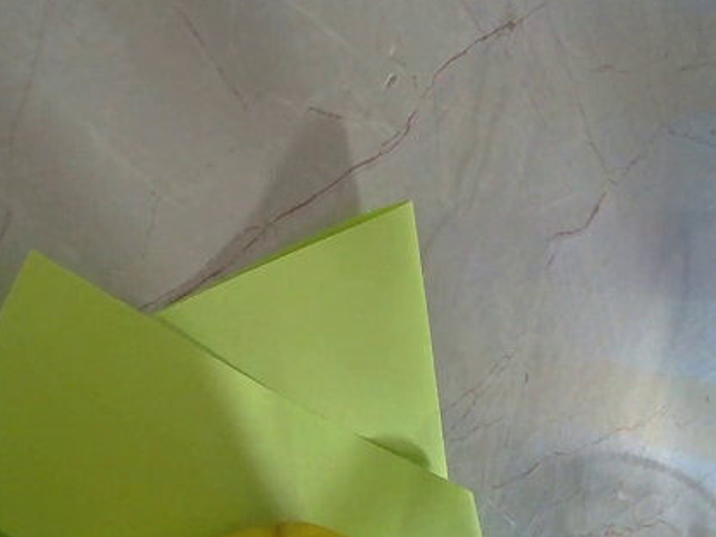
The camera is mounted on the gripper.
(1) Could you estimate how far the spot at pixel column 128, row 444 is from the camera, in centimetres?
Solution: 7.0 cm.
(2) depth from camera for the spot at pixel column 148, row 90
In centimetres, please.
Solution: 7.3 cm.
(3) whats closer to the camera the spot at pixel column 474, row 319 or the spot at pixel column 216, row 384
Solution: The spot at pixel column 216, row 384.
(4) How far from the spot at pixel column 216, row 384 is the spot at pixel column 128, row 444, in centimetres?
Solution: 1.3 cm.
(5) Is the separation between the spot at pixel column 381, row 405 and the camera under 6 cm? (Y/N)
Solution: N.
